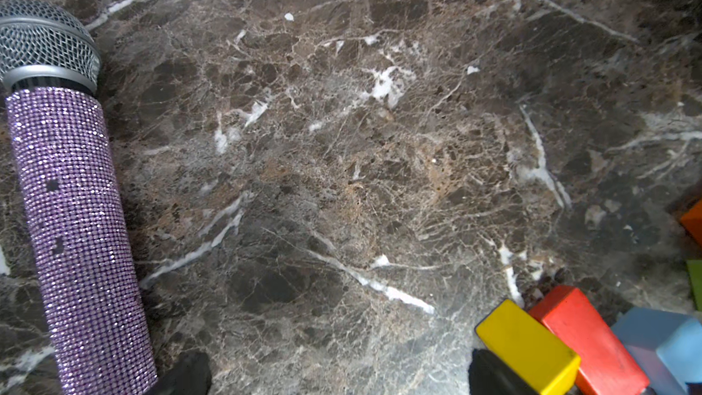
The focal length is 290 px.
### Which way, left or right, should the purple glitter microphone at (38, 45) be pushed, as seen from the camera, to bring it to the middle of the picture?
right

### Turning the picture 90 degrees anticlockwise into portrait, which half would hold the red block at (613, 379), the top or bottom?
top

### A tray lid slides in from the camera's right side. Which is hidden first: the red block at (613, 379) or the purple glitter microphone at (38, 45)?
the red block

### Taking image rows numbered from the bottom, is the row of the purple glitter microphone at (38, 45) minus the row of the yellow block at (529, 349) negative or positive?
positive

